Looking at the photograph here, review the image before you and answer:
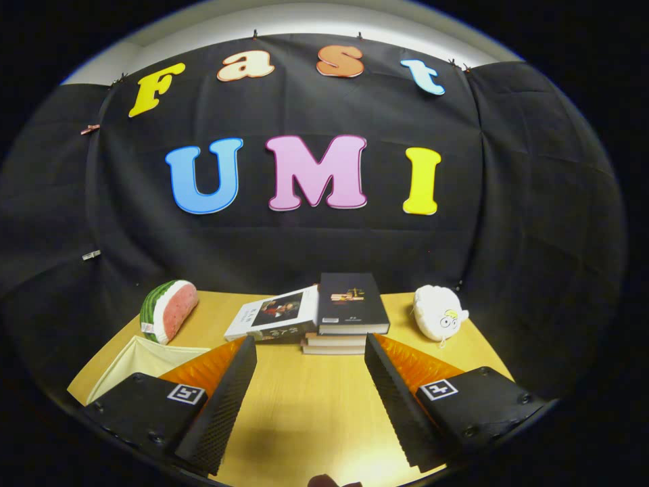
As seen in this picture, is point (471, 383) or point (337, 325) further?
point (337, 325)

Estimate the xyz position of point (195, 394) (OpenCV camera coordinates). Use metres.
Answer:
(-0.052, 0.071, 0.058)

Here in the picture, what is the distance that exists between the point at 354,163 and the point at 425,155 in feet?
1.026

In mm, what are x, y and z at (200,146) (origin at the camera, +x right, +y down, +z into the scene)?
(-455, -424, 661)

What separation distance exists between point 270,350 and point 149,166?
35.55 inches

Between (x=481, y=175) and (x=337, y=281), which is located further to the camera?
(x=481, y=175)

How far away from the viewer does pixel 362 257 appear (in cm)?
87.6

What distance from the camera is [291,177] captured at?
0.749m

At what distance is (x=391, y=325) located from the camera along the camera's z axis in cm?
59.1

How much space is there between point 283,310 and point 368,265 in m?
0.459

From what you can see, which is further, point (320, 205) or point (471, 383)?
point (320, 205)

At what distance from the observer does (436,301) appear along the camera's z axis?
1.738ft

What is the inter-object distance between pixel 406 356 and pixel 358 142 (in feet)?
2.642

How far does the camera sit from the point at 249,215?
2.534 ft

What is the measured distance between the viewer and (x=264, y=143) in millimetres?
697

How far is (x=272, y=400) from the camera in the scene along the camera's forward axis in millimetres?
341

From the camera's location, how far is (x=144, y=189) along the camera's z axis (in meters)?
0.661

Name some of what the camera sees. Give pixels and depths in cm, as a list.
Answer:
- wooden table [305,406]: 33.1 cm
- white plush toy [439,312]: 50.5 cm
- watermelon-slice plush [168,311]: 49.1 cm
- white book [272,317]: 52.2 cm
